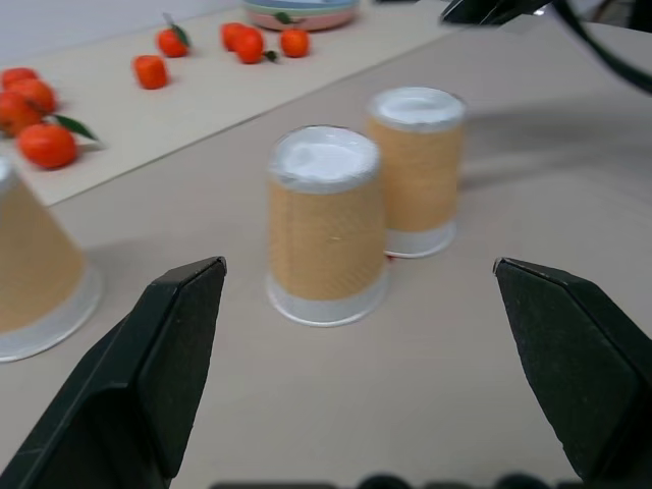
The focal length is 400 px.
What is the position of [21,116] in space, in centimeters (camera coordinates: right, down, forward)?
(-28.7, -12.0, 37.5)

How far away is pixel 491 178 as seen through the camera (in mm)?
315

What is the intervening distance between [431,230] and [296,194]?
0.10m

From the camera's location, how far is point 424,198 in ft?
0.76

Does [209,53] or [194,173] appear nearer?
[194,173]

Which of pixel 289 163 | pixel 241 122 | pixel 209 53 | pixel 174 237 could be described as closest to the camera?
pixel 289 163

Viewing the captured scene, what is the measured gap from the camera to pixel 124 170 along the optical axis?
344 millimetres

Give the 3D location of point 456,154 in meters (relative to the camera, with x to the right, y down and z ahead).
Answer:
(0.074, -0.051, 0.229)

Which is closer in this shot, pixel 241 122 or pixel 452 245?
pixel 452 245

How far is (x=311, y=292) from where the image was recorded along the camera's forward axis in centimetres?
21.3

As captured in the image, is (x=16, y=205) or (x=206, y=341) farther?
(x=16, y=205)

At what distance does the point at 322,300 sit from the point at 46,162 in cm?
27.9

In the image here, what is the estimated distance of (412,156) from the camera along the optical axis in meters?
0.22

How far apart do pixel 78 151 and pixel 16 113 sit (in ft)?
0.23

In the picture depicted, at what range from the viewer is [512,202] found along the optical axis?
29.3cm

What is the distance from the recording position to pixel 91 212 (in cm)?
30.4

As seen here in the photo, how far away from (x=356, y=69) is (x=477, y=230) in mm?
315

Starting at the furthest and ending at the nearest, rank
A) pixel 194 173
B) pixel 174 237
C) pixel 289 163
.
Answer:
pixel 194 173 > pixel 174 237 > pixel 289 163

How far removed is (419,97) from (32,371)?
0.838ft

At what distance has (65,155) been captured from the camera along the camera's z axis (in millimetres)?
341

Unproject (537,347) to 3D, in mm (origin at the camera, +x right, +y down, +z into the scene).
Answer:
(45, 22, 85)

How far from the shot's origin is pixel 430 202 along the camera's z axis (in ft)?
0.77

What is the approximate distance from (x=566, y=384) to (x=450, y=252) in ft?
0.62
